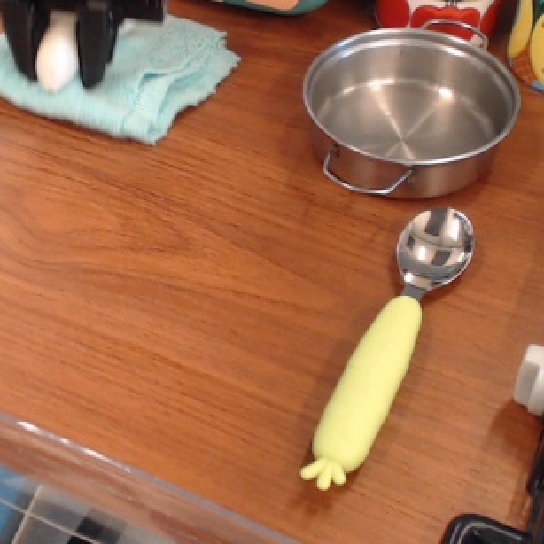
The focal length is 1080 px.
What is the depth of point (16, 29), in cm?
52.1
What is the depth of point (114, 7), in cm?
51.2
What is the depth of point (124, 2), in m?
0.511
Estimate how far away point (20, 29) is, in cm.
52.1
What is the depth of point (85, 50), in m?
0.524
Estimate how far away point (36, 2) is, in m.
0.520
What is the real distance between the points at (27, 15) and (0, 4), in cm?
1.3
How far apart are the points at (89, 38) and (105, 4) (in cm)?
2.1
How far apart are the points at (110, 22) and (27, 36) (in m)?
0.044
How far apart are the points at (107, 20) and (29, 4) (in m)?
0.039
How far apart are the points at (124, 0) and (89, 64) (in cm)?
3.7
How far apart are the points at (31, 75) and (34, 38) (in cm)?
1.9
